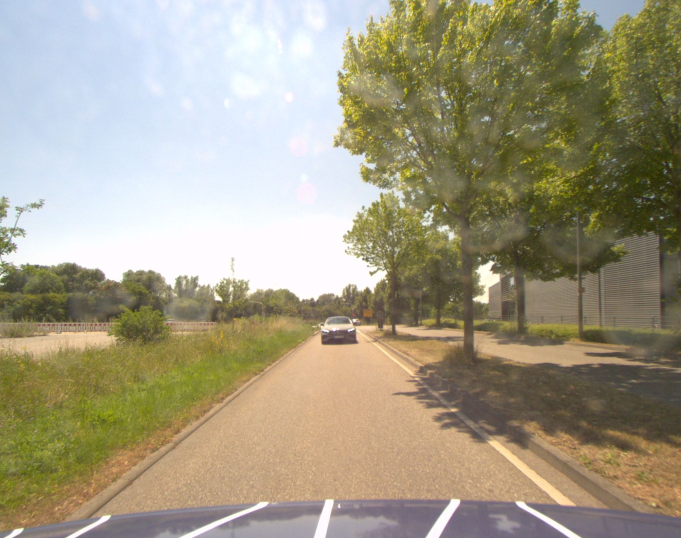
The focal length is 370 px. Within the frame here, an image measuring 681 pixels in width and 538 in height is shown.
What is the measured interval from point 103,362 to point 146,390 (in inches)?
45.5

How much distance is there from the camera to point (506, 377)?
295 inches

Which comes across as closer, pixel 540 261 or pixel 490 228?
pixel 540 261

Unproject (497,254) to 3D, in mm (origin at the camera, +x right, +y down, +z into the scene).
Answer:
(7796, -657, 19003)

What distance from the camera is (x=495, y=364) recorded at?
8977 mm

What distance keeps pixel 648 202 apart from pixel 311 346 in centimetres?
1438

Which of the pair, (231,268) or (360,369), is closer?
(360,369)

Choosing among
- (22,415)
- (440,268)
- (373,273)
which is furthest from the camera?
(440,268)

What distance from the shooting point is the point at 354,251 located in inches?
941

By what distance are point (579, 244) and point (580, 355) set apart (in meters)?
5.50

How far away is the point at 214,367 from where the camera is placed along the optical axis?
10.5 metres

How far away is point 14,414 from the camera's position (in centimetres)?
487

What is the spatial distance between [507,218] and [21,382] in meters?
20.1

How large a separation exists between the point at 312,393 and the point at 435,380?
8.42 feet

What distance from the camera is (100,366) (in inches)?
278

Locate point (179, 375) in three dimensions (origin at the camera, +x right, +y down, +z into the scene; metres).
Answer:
(-3.97, 2.61, 8.77)

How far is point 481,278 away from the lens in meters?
32.9

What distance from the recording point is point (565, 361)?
10.0 m

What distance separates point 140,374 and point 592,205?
46.6ft

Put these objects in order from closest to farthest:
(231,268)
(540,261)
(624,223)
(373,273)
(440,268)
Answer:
1. (624,223)
2. (540,261)
3. (231,268)
4. (373,273)
5. (440,268)

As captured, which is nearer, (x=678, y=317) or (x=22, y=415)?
(x=22, y=415)

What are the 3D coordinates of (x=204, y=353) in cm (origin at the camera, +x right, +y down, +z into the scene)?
(-455, 282, 1208)

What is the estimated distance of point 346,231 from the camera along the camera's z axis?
2353 cm
